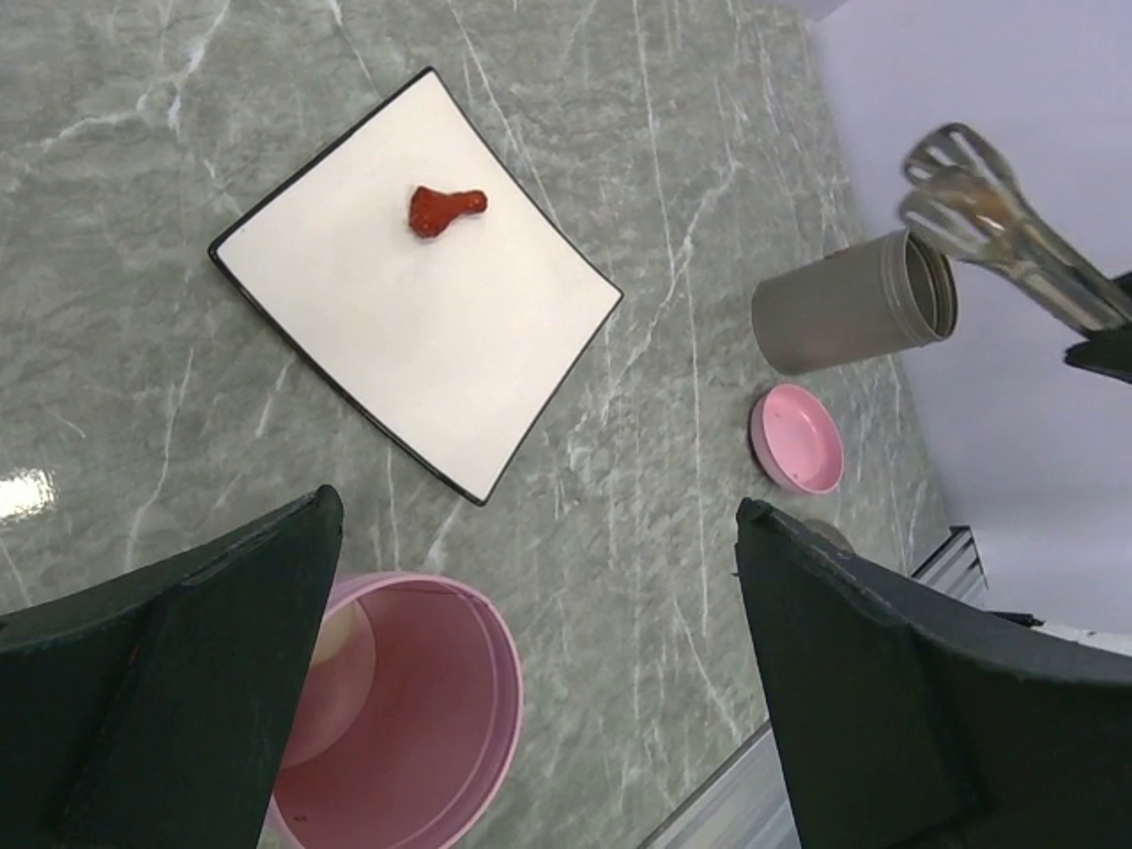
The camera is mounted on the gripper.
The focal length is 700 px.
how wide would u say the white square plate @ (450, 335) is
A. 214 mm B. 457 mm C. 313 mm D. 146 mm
A
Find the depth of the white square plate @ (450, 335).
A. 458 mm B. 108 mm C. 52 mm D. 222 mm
A
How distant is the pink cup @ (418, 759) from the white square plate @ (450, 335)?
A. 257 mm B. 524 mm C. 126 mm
A
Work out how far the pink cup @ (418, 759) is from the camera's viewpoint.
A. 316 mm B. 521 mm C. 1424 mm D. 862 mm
A
